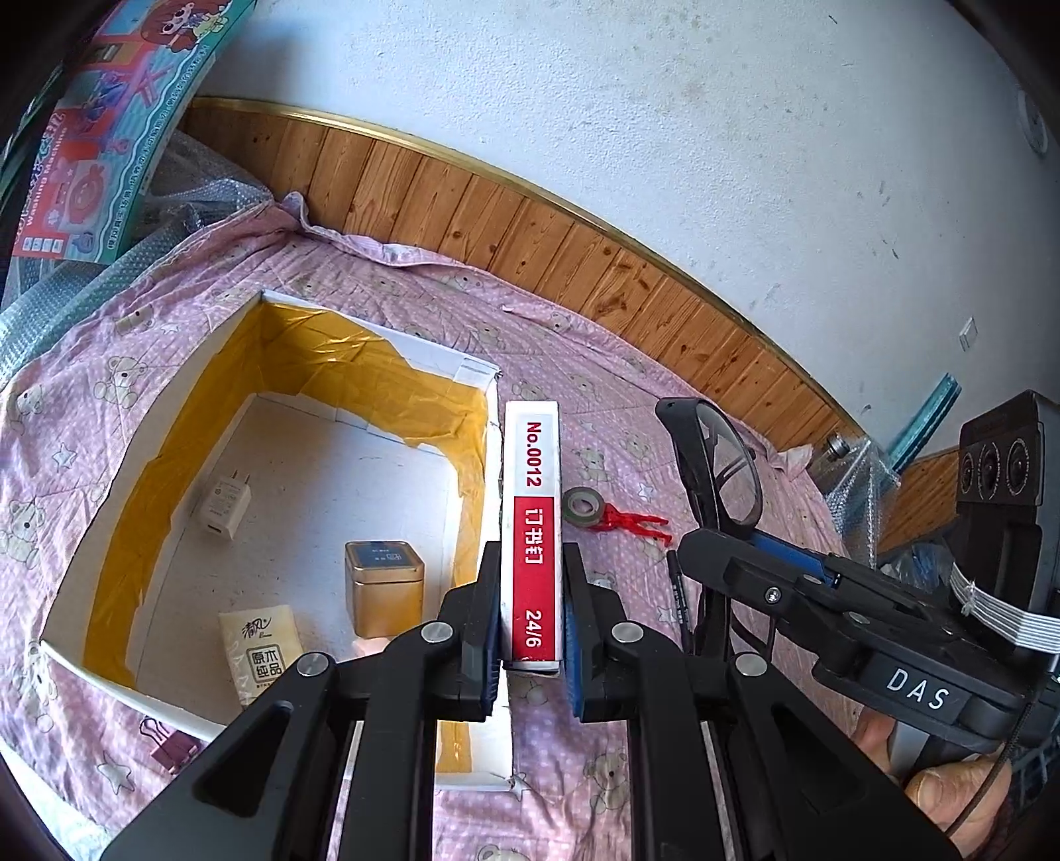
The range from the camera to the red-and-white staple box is 97 millimeters.
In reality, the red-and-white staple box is 14 millimeters wide.
